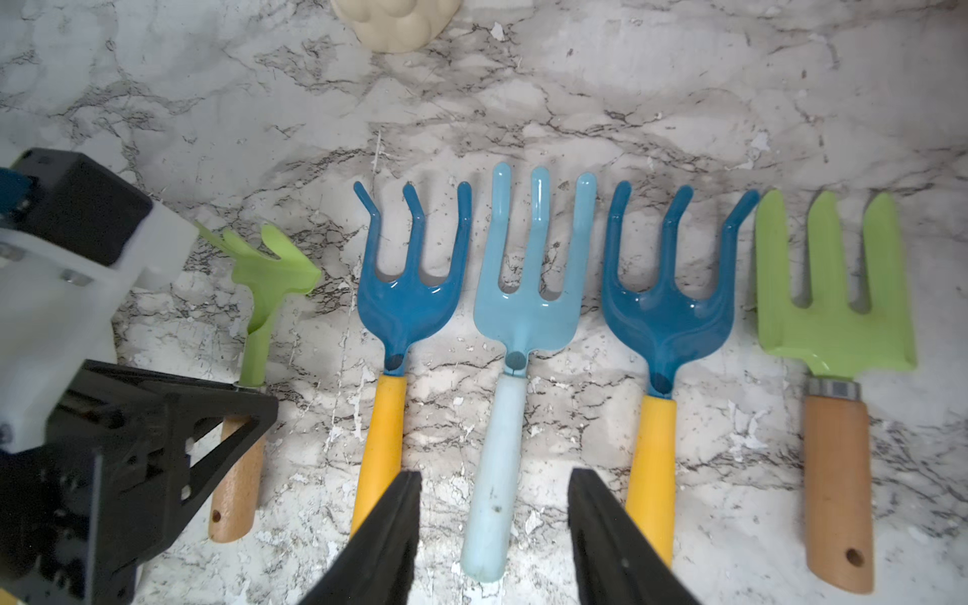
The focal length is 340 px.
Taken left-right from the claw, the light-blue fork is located 21 millimetres to the right.
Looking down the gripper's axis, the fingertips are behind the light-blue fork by 113 millimetres.
